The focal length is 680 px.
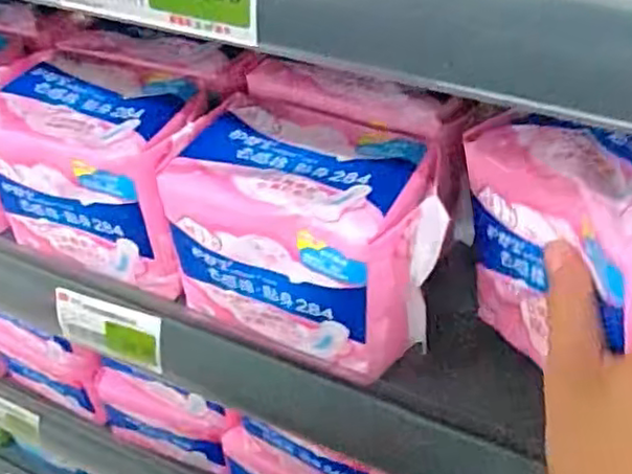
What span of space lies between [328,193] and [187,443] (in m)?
0.339

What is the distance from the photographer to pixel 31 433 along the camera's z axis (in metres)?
0.655

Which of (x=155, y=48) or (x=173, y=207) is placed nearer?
(x=173, y=207)

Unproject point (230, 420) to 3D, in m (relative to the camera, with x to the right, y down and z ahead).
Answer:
(-0.064, 0.138, 0.511)

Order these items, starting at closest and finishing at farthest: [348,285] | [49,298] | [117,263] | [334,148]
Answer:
[348,285]
[334,148]
[117,263]
[49,298]

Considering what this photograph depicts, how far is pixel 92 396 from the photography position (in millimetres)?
586

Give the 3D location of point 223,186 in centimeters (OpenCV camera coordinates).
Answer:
(-4.4, -2.4, 32.4)

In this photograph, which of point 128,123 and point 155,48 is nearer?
point 128,123

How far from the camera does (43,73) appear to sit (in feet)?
1.286

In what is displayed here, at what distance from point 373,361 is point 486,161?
116 mm

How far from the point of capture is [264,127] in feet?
1.180

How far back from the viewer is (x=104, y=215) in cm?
37.6

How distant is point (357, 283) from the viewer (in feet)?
1.027

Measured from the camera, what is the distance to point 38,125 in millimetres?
365

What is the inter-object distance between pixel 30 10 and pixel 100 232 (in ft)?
0.593

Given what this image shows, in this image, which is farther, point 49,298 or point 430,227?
point 49,298

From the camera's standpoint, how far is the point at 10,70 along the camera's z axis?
40.2 centimetres

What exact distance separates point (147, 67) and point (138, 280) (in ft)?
0.422

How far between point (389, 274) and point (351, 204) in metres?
0.037

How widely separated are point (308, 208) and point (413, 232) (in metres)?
0.051

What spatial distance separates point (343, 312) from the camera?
1.091 ft

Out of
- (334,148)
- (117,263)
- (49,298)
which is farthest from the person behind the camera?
(49,298)

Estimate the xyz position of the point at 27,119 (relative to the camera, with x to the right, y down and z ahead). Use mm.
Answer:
(-157, -64, 367)
